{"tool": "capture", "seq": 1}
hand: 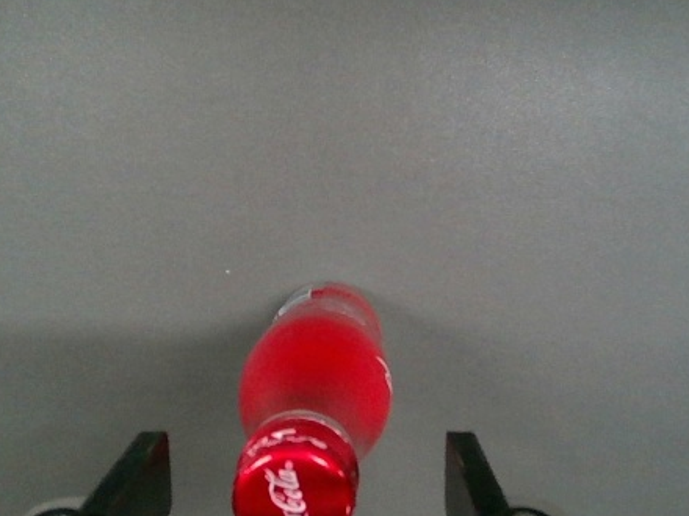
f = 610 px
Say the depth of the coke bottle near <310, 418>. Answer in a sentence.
The depth is 5.1 inches.
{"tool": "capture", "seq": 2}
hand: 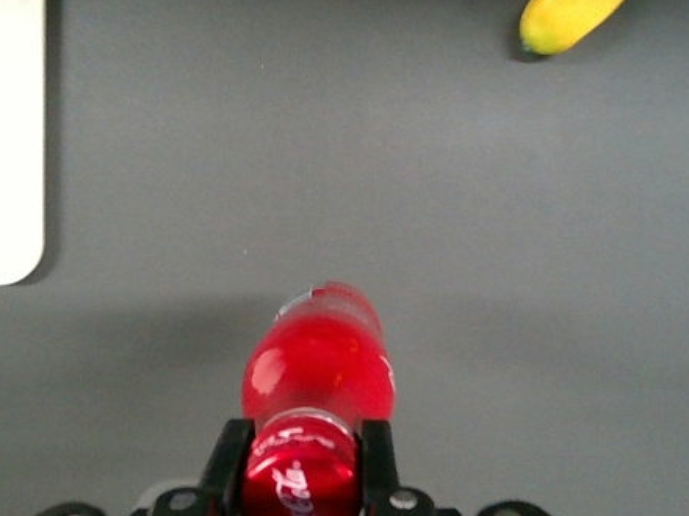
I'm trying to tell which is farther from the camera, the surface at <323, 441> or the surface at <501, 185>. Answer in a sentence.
The surface at <501, 185> lies farther out.
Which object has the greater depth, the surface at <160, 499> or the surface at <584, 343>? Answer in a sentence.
The surface at <584, 343> is the more distant one.
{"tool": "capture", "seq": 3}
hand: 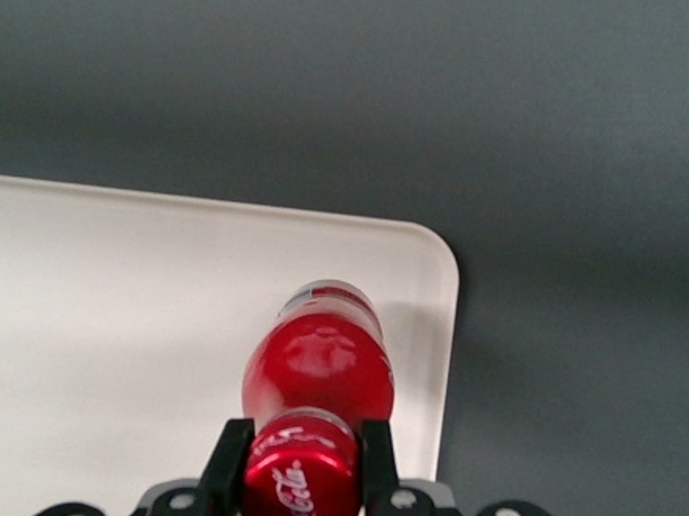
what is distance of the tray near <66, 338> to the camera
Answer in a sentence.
It's about 15.5 inches away.
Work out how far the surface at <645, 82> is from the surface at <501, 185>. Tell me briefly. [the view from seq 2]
About 5.4 inches.
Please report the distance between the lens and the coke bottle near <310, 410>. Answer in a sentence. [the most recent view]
It's roughly 5.4 inches from the lens.
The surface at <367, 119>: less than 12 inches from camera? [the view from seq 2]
No
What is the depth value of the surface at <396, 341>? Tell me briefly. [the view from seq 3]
Roughly 14.8 inches.
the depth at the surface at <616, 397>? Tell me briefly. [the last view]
14.3 inches or so.
